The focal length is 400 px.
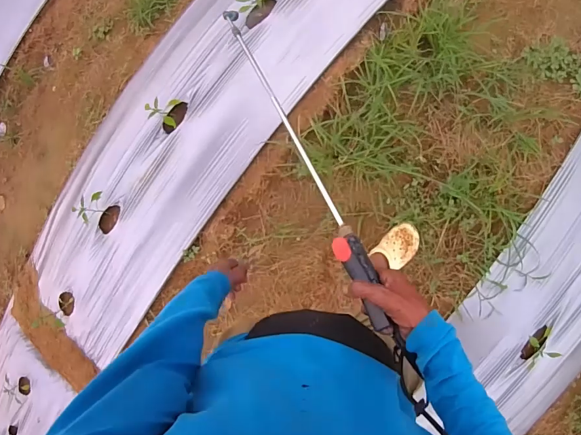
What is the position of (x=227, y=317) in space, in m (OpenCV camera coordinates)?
(-0.230, 0.359, 1.410)

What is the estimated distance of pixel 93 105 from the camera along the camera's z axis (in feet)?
4.840

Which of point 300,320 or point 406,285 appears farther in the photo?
point 300,320

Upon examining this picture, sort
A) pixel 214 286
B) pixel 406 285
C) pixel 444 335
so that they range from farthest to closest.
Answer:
1. pixel 214 286
2. pixel 406 285
3. pixel 444 335

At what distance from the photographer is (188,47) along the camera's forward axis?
3.881 ft

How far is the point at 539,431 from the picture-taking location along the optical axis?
4.029 ft

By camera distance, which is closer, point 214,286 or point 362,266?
point 362,266

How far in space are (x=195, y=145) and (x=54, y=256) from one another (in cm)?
75.5

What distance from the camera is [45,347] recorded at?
1362 mm

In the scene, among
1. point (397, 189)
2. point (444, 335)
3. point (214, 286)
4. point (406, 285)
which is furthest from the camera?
point (397, 189)

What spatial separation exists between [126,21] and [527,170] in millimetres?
1616

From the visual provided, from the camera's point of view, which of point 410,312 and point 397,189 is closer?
point 410,312

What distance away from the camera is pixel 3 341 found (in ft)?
4.925

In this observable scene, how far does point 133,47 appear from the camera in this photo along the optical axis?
142.5 centimetres

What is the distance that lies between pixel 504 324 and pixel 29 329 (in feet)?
5.918

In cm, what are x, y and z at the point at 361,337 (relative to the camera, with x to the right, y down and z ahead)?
(9.9, 16.9, 54.3)

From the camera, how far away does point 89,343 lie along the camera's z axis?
1.339m

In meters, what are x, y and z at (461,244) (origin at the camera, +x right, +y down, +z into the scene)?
(0.543, 0.088, 1.200)

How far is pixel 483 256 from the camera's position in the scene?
1.170 metres

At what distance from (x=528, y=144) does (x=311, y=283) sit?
86.7 centimetres

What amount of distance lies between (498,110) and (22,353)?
215.2 centimetres

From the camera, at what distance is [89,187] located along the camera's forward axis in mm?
1294

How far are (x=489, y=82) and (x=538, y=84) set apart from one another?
0.223 meters
